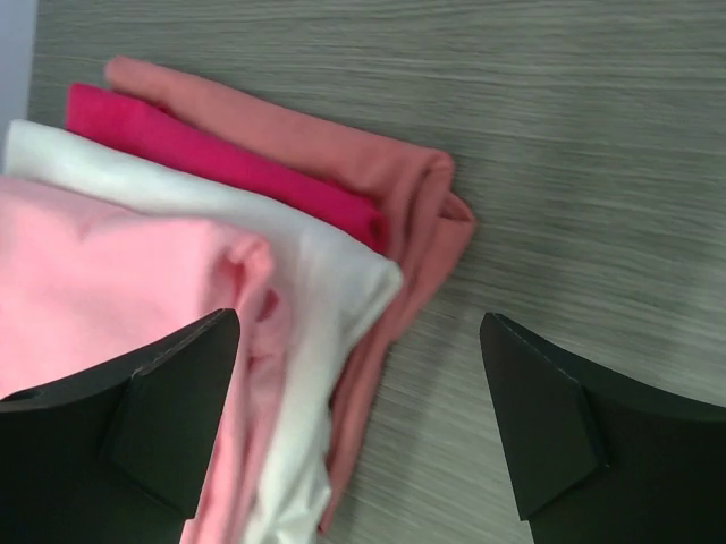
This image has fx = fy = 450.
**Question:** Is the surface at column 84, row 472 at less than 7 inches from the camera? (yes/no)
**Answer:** yes

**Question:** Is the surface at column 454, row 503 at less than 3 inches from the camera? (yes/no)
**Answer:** no

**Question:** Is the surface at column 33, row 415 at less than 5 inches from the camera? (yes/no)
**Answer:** yes

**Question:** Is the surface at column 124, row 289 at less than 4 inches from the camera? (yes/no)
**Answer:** no

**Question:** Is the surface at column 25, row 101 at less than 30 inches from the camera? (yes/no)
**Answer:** yes

